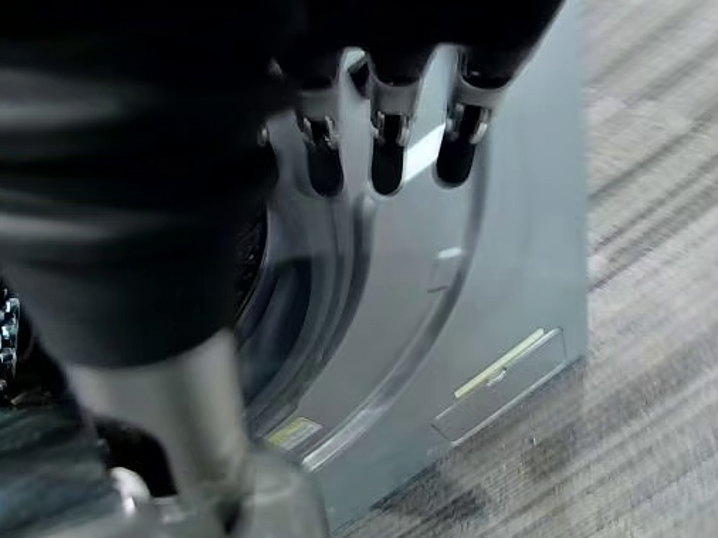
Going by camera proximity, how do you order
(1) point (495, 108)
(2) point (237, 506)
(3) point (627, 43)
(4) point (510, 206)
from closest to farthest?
(2) point (237, 506), (1) point (495, 108), (4) point (510, 206), (3) point (627, 43)

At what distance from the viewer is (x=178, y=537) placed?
0.300 ft

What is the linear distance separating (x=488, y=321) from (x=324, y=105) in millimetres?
147

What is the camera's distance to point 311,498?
0.389ft

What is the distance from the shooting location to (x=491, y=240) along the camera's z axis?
20.2 centimetres

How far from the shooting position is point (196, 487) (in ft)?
0.270

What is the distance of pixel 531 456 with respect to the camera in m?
0.394

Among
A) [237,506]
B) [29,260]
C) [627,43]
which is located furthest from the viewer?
[627,43]

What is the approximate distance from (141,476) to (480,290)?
0.174 metres

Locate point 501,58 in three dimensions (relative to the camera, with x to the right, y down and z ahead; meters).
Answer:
(0.029, -0.043, 0.096)

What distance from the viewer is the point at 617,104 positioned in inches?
20.76

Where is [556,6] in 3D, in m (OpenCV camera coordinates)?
(0.035, -0.047, 0.083)

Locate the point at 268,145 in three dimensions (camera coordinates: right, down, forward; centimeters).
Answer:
(-1.2, -1.7, 6.2)

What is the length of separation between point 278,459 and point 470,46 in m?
0.105

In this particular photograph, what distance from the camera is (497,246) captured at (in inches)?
8.10

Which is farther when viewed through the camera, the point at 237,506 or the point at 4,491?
the point at 4,491

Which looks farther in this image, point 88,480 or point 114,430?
point 88,480

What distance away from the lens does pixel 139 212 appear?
0.048 m

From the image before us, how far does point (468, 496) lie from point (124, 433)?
39.6 centimetres

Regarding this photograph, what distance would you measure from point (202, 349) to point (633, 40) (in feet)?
2.231

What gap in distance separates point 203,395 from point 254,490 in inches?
1.60

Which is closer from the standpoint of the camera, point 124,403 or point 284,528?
point 124,403

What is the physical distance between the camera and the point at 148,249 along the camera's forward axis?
51 mm
